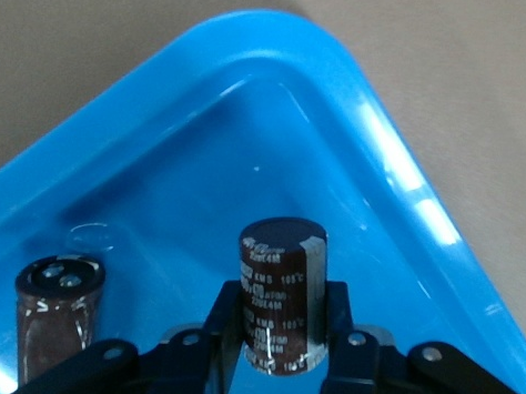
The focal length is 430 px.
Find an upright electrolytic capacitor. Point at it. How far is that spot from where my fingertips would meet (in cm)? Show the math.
Where the fingertips would meet: at (283, 322), depth ≈ 16.4 cm
Upright electrolytic capacitor: at (282, 294), depth ≈ 13.4 cm
Forward = object depth - fingertip depth = 13.4 - 16.4 = -3.0 cm
Right of the fingertips ≈ 0.1 cm
Down from the fingertips ≈ -2.0 cm
Total distance = √(forward² + right² + down²) = √((-3.0)² + 0.1² + (-2.0)²) = 3.6 cm
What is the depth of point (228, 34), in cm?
12.3
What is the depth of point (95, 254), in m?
0.171
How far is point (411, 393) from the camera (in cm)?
10.5
